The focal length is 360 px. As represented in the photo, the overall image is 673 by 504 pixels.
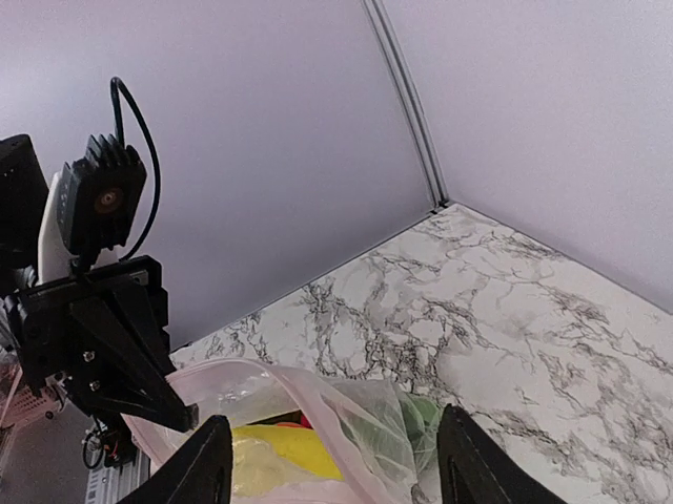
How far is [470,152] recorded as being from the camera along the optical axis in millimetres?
628

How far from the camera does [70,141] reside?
1.772 feet

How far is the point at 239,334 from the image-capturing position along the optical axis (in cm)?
64.5

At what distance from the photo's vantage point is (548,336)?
1.236 feet

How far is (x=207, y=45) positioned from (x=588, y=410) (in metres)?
0.78

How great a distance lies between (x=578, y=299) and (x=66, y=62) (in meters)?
0.92

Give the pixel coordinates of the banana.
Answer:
(294,449)

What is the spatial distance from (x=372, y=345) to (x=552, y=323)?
247mm

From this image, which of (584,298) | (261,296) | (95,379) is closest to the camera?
(95,379)

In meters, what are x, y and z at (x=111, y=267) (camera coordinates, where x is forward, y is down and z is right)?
(0.185, 0.010, -0.125)

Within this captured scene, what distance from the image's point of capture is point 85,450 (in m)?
0.49

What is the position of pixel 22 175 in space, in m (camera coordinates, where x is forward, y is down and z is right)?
(0.162, -0.045, -0.185)

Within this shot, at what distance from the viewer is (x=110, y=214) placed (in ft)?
0.48

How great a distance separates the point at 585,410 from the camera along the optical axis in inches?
11.04

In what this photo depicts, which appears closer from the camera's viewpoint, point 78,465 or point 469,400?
point 469,400

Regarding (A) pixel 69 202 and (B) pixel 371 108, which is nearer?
(A) pixel 69 202

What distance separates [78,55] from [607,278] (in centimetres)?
93.8

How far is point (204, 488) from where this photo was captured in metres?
0.07
